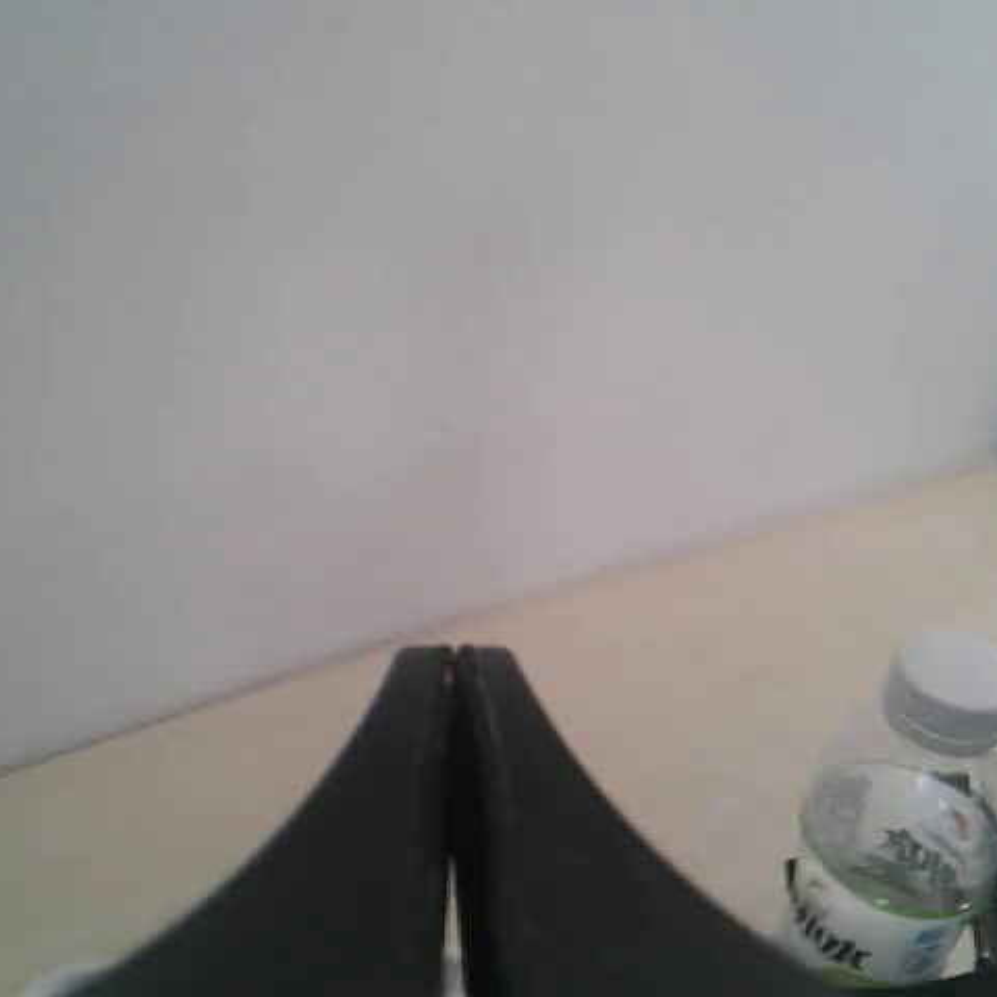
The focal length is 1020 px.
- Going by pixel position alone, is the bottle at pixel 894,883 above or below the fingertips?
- Below.
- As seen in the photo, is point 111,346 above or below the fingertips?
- Above.
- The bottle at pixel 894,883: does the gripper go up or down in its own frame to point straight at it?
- Down.
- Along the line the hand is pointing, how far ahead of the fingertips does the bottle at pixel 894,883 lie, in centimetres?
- 18.6 cm.
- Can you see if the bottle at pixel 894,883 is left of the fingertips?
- No.
